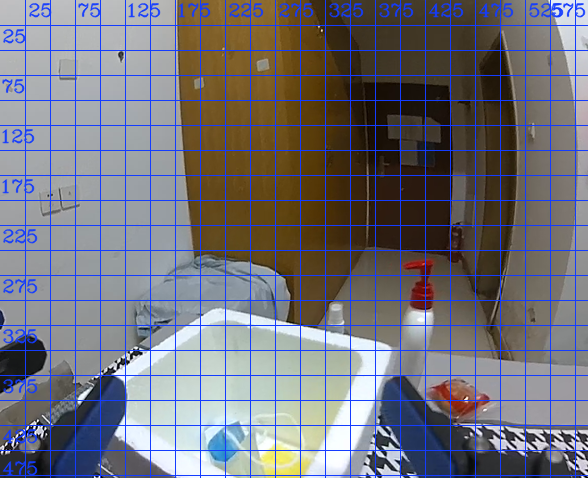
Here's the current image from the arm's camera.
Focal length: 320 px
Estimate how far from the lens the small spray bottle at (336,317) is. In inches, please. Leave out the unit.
15
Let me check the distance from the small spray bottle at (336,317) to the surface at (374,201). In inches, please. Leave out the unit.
140
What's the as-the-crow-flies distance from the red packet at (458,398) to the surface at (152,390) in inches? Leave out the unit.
14
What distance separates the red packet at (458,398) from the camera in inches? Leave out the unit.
13
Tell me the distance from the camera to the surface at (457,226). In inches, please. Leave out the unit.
130
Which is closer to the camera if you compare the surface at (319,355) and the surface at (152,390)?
surface at (152,390)
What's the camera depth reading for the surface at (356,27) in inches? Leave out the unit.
113
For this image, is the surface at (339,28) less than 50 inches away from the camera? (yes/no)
No.
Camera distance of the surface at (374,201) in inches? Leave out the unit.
148
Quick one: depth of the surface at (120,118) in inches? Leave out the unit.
45
